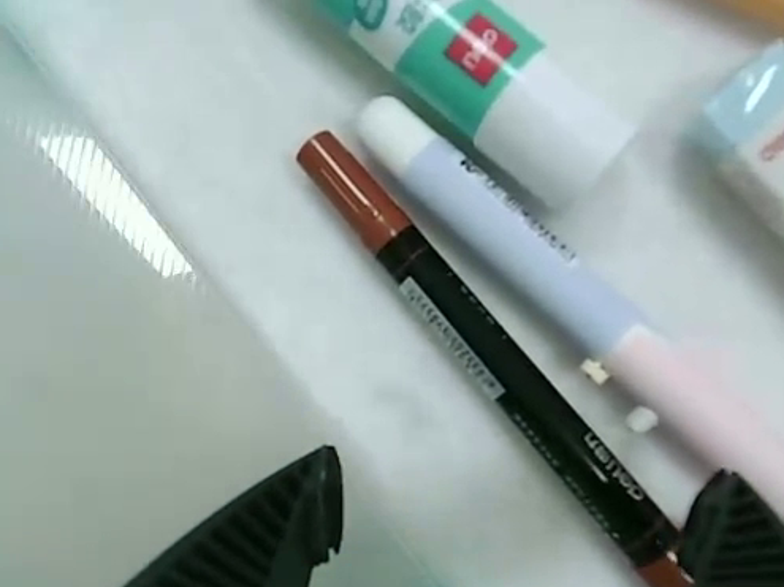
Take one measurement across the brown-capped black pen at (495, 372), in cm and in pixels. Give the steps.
Physical size ≈ 1.1 cm
Endpoints: (479, 387), (522, 351)
Size in the image = √((522 - 479)² + (387 - 351)²) = 56 px
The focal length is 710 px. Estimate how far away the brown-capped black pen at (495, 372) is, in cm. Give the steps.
Depth = focal length · physical size / size in the image = 710 · 1.1 / 56 = 13.9 cm
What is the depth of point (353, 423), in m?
0.15
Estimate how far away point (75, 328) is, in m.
0.17
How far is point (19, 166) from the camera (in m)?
0.17
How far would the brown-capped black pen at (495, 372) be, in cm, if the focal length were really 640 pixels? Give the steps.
Depth = focal length · physical size / size in the image = 640 · 1.1 / 56 = 12.6 cm
